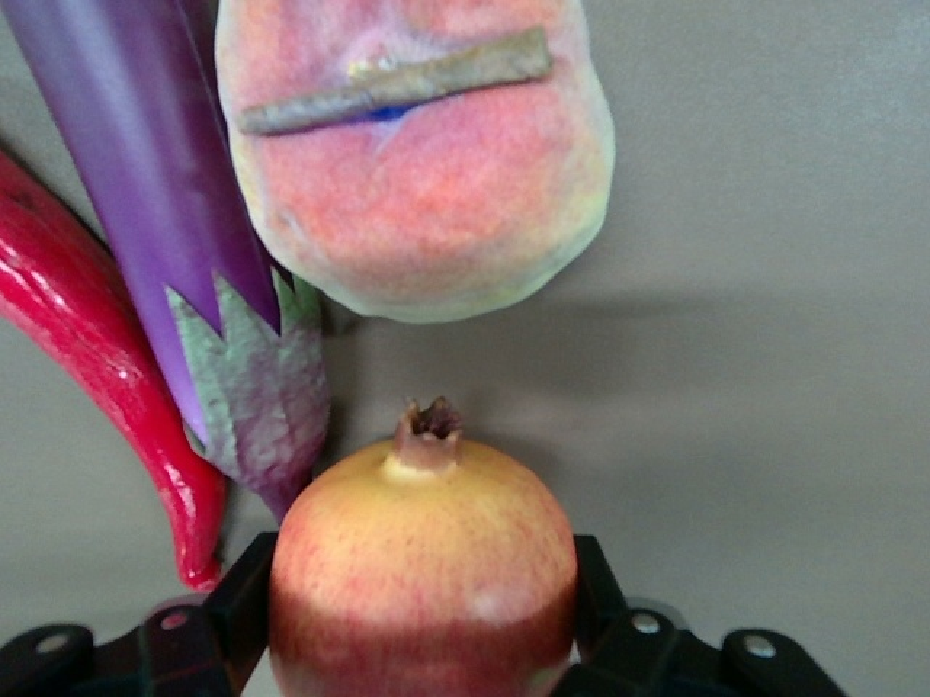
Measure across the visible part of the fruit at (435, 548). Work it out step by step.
Physical size: about 6.4 cm
Edges: (276, 548), (573, 548)
Apparent size = 573 - 276 = 297 px
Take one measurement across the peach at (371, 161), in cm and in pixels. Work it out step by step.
Physical size: about 6.6 cm
Edges: (234, 161), (612, 161)
Apparent size = 612 - 234 = 378 px
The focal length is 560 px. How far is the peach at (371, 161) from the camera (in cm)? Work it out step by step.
Depth = focal length * physical size / apparent size = 560 * 6.6 / 378 = 9.8 cm
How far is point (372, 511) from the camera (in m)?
0.113
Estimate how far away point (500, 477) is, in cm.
12.1
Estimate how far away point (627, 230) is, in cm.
15.8
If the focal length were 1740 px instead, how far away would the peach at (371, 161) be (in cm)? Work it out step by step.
Depth = focal length * physical size / apparent size = 1740 * 6.6 / 378 = 30.4 cm
